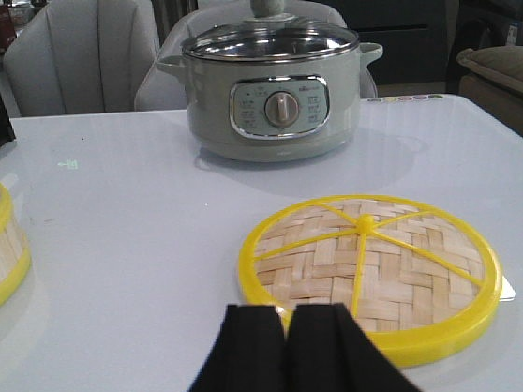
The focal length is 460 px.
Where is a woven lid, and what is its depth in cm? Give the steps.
Pixel: (411, 271)
Edges: (256, 228), (492, 313)
Size in pixels = √((492 - 256)² + (313 - 228)²) = 251 px
Actual size ≈ 21.3 cm
Distance from the camera = focal length × actual size / size in pixels = 460 × 21.3 / 251 = 39.0 cm
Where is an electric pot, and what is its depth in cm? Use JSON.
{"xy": [270, 82], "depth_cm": 53.6}
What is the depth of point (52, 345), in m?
0.347
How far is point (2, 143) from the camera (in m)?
0.715
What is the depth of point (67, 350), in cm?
34.3
